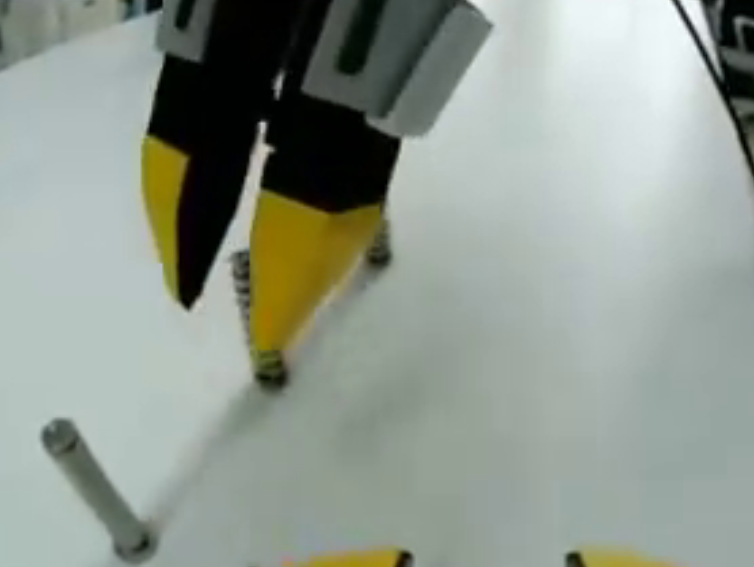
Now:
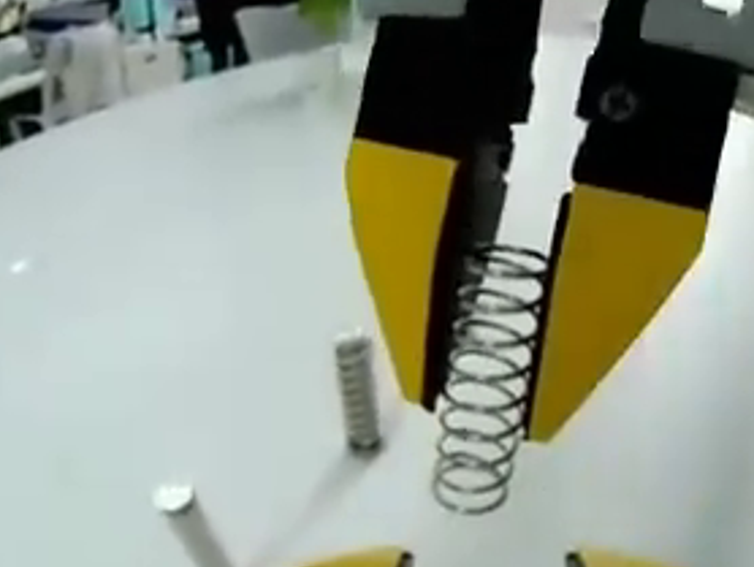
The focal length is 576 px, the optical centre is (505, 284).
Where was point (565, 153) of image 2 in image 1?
[498, 78]
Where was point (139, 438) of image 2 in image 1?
[50, 381]
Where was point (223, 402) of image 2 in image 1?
[133, 339]
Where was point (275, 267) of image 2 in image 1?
hidden
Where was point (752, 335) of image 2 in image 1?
[688, 259]
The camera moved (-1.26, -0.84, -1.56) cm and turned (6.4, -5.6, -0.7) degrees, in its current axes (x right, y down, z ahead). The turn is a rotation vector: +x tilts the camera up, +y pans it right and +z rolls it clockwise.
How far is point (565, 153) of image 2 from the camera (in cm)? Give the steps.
In image 1: (498, 78)
Lens distortion: too large to triangulate
Depth by eye ≈ 60.9 cm
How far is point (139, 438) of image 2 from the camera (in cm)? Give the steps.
In image 1: (50, 381)
Lens distortion: too large to triangulate
Depth by eye ≈ 22.2 cm
